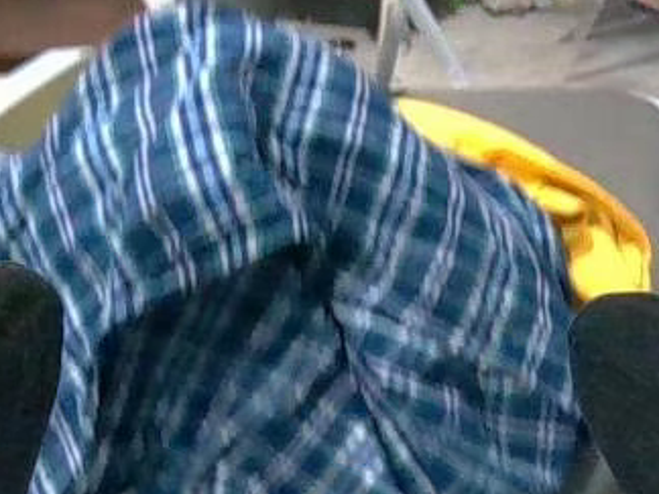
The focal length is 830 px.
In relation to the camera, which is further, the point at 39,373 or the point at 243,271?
the point at 243,271

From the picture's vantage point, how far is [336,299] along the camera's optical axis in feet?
0.979

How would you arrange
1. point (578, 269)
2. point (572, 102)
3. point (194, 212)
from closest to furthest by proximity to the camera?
point (194, 212), point (578, 269), point (572, 102)

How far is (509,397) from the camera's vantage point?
0.292 m

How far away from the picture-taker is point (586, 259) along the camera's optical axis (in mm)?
377

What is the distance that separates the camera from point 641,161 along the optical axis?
2.782 ft

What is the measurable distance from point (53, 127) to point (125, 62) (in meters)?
0.037

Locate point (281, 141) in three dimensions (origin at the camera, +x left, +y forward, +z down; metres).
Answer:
(0.017, 0.292, -0.037)

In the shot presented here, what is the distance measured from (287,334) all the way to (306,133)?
7.2 cm

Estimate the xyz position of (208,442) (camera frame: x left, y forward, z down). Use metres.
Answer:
(0.044, 0.298, 0.071)

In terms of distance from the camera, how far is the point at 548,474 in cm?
28.9

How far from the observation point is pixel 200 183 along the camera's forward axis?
0.835ft

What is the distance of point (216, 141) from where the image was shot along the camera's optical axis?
26.0cm

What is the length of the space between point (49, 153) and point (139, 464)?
4.76 inches

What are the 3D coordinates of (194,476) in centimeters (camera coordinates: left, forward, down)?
(4.9, 29.6, 8.4)

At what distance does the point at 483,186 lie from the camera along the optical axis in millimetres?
360

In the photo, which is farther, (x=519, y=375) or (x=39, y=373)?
(x=519, y=375)

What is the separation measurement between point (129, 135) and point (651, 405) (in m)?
0.229

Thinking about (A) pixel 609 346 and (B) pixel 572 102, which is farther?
(B) pixel 572 102

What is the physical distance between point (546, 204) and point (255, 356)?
15.6cm

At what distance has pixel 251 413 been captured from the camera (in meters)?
0.297

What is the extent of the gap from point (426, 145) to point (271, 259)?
7.5 centimetres

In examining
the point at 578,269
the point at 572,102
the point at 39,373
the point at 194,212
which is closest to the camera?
the point at 39,373
